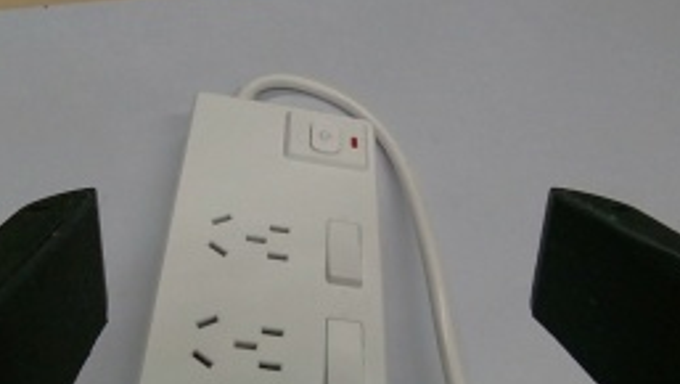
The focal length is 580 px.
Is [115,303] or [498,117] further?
[498,117]

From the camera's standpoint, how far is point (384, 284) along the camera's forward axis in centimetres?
25.9

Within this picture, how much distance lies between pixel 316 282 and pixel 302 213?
0.032 m

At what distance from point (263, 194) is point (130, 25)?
0.151 meters

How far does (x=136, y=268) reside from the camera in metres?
0.230

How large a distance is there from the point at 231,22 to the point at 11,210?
174 mm

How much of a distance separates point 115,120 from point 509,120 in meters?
0.225

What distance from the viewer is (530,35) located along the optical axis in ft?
1.368

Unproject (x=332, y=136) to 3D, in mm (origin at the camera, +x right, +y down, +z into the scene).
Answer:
(-4, -25, 268)

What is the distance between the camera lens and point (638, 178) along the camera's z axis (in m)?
0.353

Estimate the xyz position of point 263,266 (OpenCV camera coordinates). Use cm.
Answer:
(-3.0, 2.9, 22.0)

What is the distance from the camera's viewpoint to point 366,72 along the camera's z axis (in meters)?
0.346

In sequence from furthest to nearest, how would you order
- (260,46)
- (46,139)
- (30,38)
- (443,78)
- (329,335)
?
(443,78) > (260,46) > (30,38) > (46,139) > (329,335)

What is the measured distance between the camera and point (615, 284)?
0.091m

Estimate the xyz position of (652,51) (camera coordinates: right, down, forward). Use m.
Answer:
(0.226, -0.102, 0.447)

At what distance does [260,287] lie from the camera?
21.4 centimetres

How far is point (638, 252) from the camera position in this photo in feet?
0.286

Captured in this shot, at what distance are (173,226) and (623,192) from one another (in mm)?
256

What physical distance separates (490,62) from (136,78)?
224 millimetres

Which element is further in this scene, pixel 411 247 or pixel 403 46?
pixel 403 46

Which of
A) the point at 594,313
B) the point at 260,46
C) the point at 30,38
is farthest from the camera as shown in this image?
the point at 260,46

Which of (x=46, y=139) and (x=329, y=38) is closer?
(x=46, y=139)

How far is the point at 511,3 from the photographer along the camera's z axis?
1.433 feet
